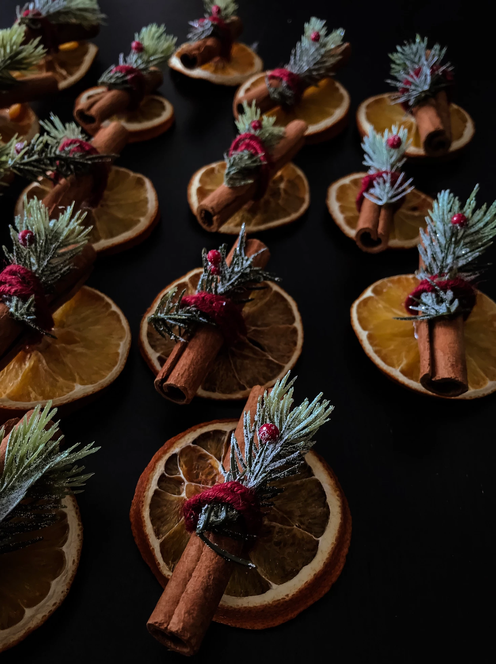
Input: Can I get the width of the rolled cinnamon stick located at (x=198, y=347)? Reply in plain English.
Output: Looks like 0.5 in.
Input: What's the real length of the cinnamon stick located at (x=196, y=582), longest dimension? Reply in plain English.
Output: About 3.1 in.
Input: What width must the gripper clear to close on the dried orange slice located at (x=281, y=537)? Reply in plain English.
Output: Best guess: 2.4 in.
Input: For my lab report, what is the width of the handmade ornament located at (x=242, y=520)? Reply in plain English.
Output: It's about 2.7 in across.
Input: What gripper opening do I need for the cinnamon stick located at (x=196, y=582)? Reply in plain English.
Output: It measures about 0.6 in.
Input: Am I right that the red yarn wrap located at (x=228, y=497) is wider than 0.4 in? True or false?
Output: True
